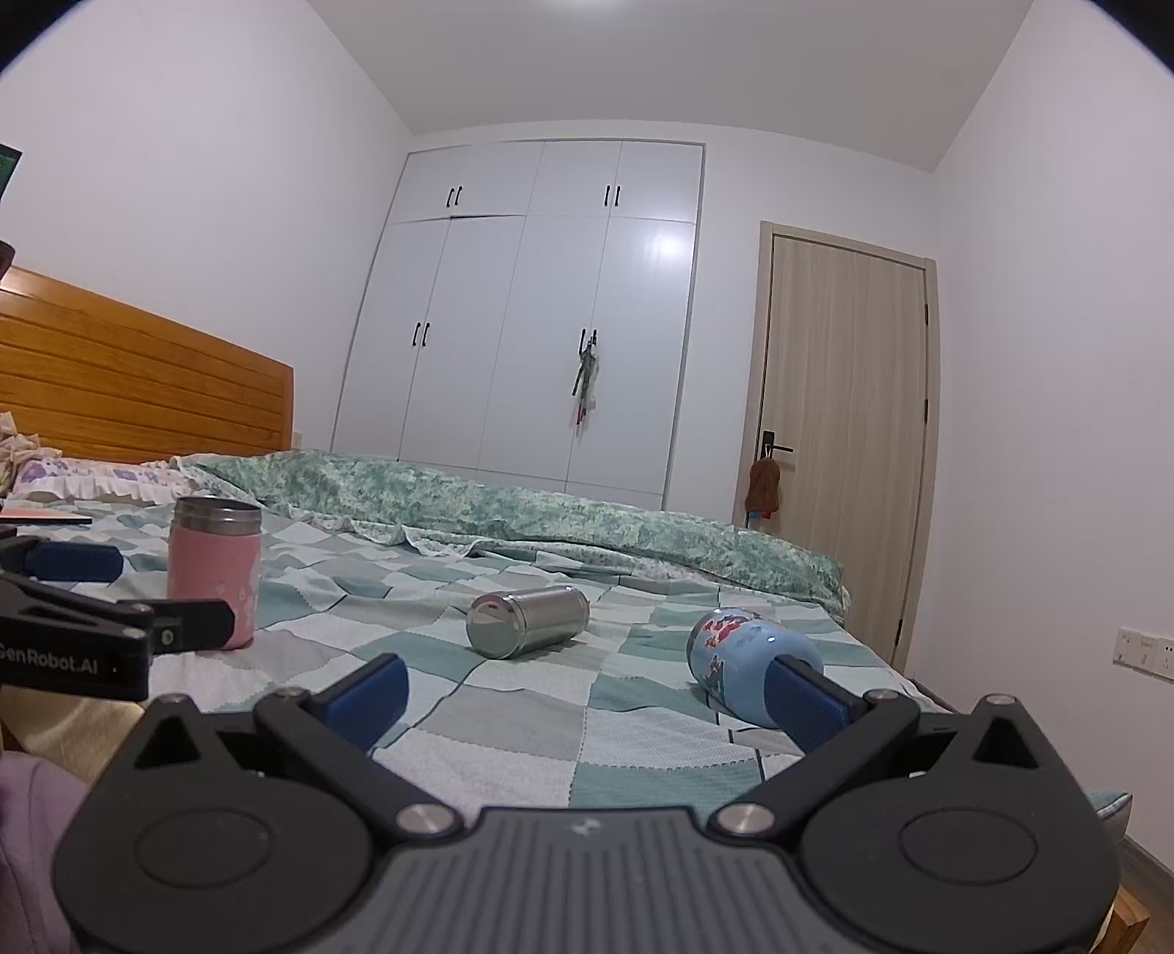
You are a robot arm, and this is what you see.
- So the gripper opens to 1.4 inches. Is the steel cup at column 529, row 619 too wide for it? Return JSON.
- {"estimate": true}
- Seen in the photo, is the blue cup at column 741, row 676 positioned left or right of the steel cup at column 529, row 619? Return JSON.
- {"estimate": "right"}
